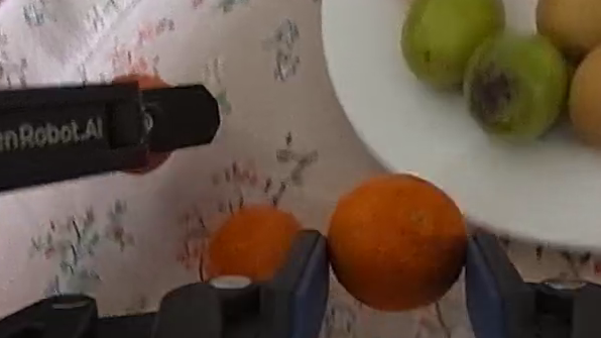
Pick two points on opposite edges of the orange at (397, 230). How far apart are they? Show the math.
True size ≈ 2.5 cm
Edge pixels: (397, 175), (397, 311)
Size in the image = 311 - 175 = 136 px
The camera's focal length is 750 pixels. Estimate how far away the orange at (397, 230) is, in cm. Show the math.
Depth = focal length × true size / size in the image = 750 × 2.5 / 136 = 13.8 cm
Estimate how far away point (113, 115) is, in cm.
13.8
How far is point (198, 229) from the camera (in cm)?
23.7
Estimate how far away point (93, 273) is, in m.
0.245
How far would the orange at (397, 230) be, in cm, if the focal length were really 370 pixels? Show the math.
Depth = focal length × true size / size in the image = 370 × 2.5 / 136 = 6.8 cm
